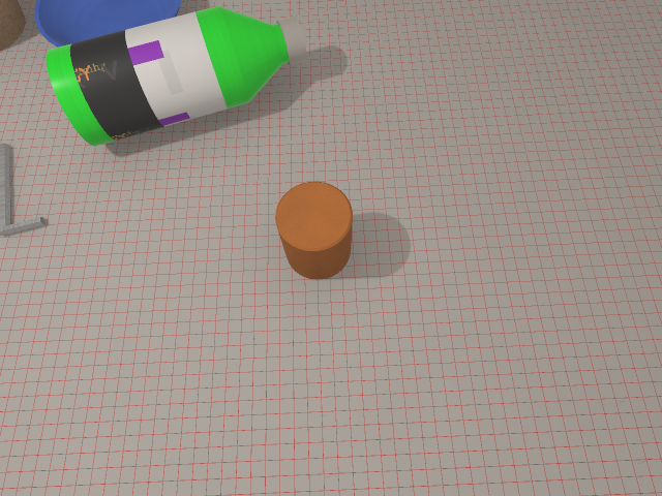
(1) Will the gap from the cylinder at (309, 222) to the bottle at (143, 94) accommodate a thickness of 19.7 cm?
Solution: no
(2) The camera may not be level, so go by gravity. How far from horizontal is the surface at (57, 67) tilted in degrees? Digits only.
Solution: 9
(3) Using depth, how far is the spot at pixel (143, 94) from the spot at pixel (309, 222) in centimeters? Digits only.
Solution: 14.3
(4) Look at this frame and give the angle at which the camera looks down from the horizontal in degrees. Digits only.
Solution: 68
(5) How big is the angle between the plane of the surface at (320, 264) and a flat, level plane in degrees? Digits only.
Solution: 90
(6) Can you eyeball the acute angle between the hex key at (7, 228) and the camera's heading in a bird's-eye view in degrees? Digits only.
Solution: 13
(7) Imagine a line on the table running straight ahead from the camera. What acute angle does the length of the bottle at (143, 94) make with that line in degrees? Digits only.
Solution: 74
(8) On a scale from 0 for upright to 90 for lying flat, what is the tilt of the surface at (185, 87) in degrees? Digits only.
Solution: 25
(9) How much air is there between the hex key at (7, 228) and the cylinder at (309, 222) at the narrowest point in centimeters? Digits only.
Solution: 16.6
